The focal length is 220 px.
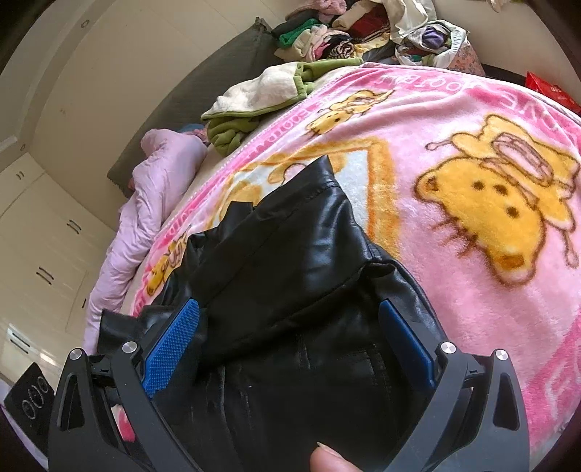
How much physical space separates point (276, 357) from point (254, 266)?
0.110 meters

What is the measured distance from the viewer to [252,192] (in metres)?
0.450

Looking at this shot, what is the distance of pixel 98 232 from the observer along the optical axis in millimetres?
2079

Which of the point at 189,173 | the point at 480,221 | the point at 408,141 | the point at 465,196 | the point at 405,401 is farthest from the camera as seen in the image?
the point at 189,173

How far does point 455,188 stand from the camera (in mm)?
171

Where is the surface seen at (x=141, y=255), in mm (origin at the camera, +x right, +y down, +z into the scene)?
(-657, 79, 834)

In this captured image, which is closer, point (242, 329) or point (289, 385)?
point (289, 385)

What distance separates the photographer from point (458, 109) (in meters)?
0.214

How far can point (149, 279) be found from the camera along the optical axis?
0.573 meters

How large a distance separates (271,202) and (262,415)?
0.240 metres

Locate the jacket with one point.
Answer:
(291, 254)

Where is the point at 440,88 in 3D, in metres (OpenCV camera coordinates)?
(0.271, -0.269, 0.261)

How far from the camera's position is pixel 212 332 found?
24.9 centimetres

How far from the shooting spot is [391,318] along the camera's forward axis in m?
0.094

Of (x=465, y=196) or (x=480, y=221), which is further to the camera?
(x=465, y=196)

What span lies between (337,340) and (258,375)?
88 millimetres

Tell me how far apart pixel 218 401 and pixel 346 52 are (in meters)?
1.691

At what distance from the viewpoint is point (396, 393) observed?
111 millimetres
